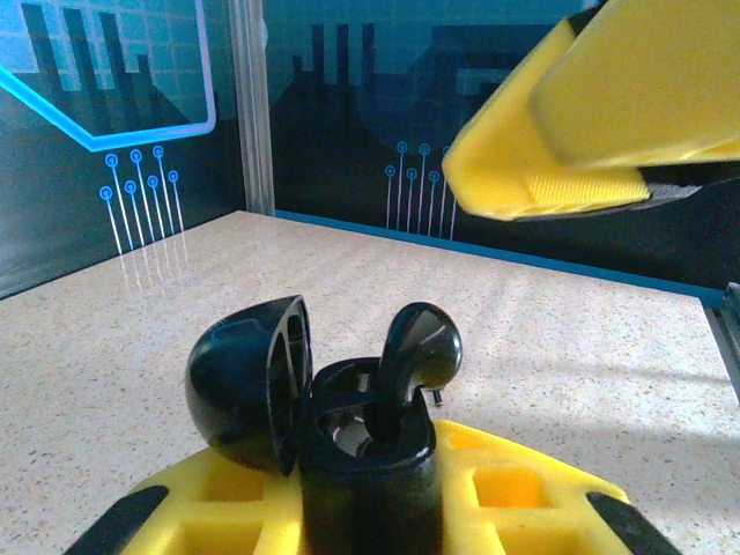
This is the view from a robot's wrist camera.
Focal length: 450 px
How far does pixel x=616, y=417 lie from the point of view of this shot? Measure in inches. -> About 13.6 in.
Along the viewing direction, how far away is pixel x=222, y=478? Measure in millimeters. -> About 66 mm.
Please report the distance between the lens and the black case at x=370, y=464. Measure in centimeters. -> About 5.8 cm.
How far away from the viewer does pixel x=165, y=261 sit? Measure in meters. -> About 0.598 m.
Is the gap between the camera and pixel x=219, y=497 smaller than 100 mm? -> Yep.
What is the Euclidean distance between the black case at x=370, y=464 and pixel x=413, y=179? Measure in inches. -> About 26.6 in.
